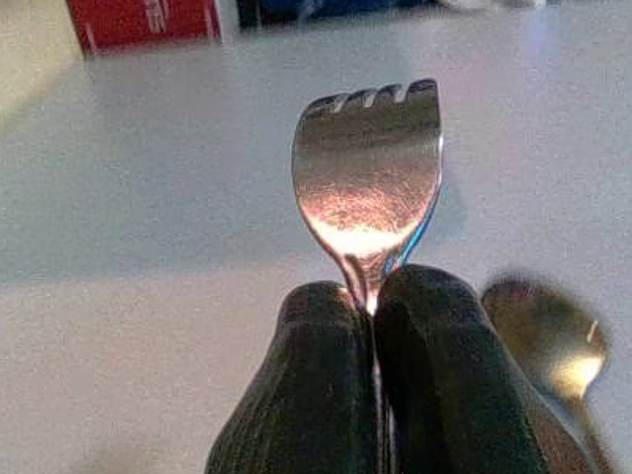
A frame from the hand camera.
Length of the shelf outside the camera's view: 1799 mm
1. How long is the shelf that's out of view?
1799 mm
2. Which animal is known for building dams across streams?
The beaver
3. For this image, determine the depth of the spot at pixel column 579, row 259. Use meters. Number only.
0.259
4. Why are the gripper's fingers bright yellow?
They aren't yellow; the gripper's fingers are black.
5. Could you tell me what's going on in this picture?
Two dark gripper fingers are holding a shiny metal fork above a pale surface, with a spoon lying nearby and a red object in the background.
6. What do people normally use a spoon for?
Scooping, stirring and eating food
